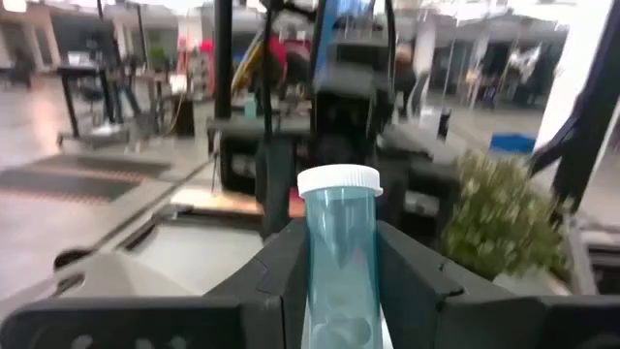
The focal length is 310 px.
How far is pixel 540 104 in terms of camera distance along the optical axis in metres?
4.19

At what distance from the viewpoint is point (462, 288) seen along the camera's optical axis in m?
0.06

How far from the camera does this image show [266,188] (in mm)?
229

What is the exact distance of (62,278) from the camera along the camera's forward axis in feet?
1.21

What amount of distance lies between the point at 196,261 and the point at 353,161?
0.38 meters

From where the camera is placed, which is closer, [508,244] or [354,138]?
[354,138]

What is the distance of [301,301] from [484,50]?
485.7 cm

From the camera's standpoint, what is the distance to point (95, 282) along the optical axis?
0.39 metres

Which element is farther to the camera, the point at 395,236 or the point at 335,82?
the point at 335,82

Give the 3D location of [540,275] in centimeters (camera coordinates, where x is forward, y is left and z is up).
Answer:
(51.8, -37.9, -16.4)

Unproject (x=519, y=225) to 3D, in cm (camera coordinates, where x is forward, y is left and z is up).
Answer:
(34.7, -23.1, -5.4)

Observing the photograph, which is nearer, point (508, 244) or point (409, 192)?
point (409, 192)

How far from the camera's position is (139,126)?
12.521ft

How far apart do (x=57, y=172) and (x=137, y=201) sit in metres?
1.05

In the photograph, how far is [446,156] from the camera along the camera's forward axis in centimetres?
87.9

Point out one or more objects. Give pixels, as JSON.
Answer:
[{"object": "blue-tinted clear medicine bottle", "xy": [339, 256]}]

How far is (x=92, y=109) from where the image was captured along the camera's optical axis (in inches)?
148.40

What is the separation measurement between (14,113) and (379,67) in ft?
18.10
